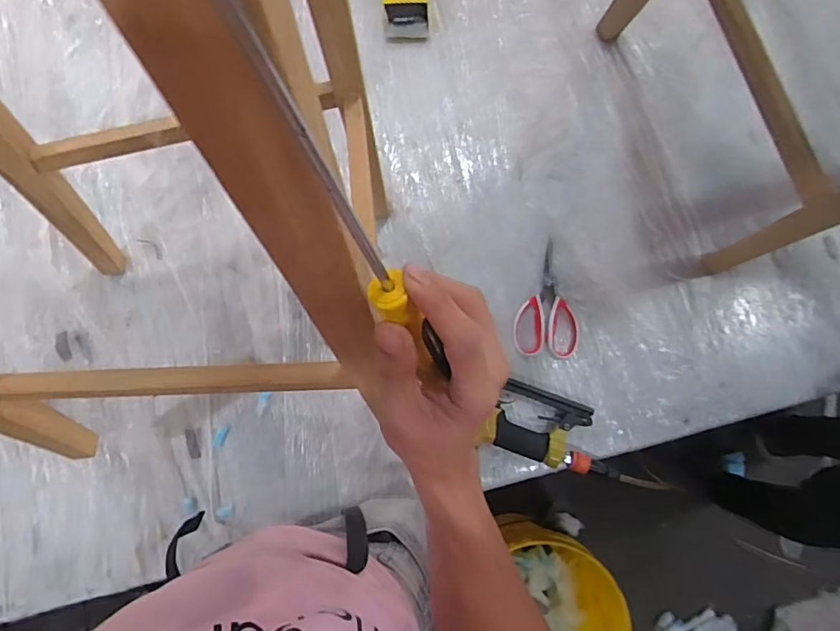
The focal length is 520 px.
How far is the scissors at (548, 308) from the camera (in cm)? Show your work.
Edge pixels: (549, 238), (549, 353)
Real size across the line of sight ≈ 17.7 cm
Apparent size = 353 - 238 = 115 px
Depth = focal length * real size / apparent size = 520 * 17.7 / 115 = 80.0 cm
